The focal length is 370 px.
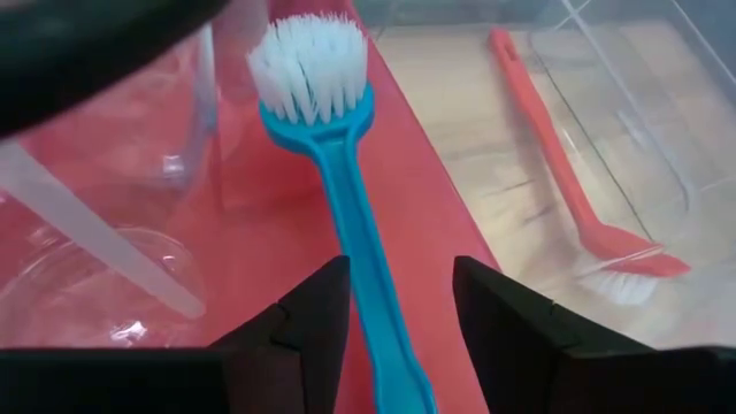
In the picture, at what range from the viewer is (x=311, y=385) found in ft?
0.212

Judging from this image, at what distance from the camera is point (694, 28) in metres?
0.393

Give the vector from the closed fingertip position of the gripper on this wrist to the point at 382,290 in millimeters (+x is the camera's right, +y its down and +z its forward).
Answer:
(-7, 4, 0)

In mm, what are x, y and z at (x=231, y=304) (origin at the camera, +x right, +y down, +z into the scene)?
(-58, 39, 156)

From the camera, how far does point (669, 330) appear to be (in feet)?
0.727

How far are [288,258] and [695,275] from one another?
270 millimetres

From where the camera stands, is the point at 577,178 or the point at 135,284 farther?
the point at 577,178

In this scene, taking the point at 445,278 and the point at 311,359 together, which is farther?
the point at 445,278

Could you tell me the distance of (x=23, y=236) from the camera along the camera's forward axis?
15.1cm

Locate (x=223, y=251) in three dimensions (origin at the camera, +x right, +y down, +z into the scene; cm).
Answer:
(-6.4, 1.8, 16.1)

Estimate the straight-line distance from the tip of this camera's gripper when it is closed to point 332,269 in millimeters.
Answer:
25

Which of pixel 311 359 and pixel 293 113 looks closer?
pixel 311 359

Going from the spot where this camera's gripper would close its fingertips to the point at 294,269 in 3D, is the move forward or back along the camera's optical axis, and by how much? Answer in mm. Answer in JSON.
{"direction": "forward", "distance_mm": 54}

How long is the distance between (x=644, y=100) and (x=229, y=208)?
13.13 inches

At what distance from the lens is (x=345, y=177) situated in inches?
4.62

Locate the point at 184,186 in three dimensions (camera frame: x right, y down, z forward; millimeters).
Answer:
(-85, -11, 170)

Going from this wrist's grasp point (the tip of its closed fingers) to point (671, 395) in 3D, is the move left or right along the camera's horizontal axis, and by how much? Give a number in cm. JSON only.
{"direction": "right", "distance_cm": 2.1}

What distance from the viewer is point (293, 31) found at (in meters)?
0.120

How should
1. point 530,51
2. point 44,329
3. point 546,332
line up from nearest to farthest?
point 546,332 → point 44,329 → point 530,51

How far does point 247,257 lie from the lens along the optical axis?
0.162 metres

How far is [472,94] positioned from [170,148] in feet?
0.567

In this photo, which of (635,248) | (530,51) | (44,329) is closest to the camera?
(44,329)

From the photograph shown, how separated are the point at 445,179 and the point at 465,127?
0.041m

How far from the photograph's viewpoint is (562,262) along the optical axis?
0.688 feet

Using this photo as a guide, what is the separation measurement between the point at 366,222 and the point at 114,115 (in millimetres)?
149

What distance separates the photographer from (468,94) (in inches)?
9.05

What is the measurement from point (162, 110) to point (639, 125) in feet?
1.088
